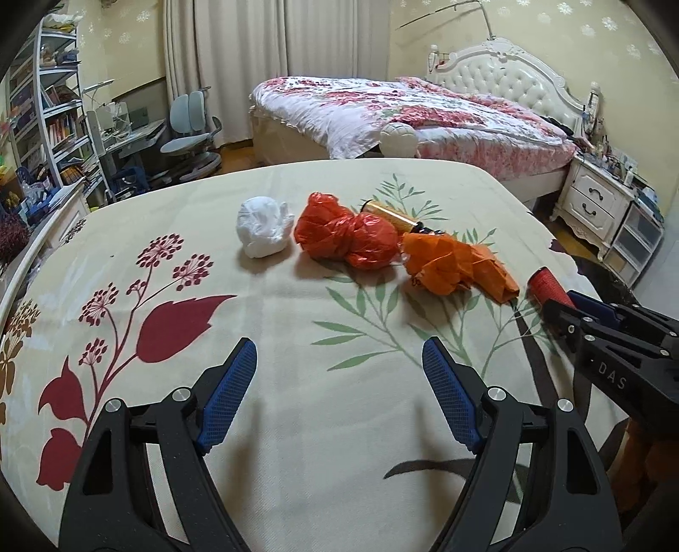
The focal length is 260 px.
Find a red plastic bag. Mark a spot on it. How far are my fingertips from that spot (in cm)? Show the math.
Where the fingertips would meet: pixel (340, 342), depth ≈ 13.1 cm
Red plastic bag: pixel (329, 230), depth ≈ 17.5 cm
Forward = object depth - fingertip depth = 17.5 - 13.1 = 4.4 cm
Right of the fingertips ≈ -0.7 cm
Down from the fingertips ≈ -6.4 cm
Straight-line distance = sqrt(forward^2 + right^2 + down^2) = sqrt(4.4^2 + (-0.7)^2 + (-6.4)^2) = 7.8 cm
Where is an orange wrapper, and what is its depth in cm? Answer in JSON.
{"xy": [444, 263], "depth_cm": 14.2}
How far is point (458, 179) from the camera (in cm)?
31.9
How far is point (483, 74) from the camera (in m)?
1.630
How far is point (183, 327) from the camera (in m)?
0.153
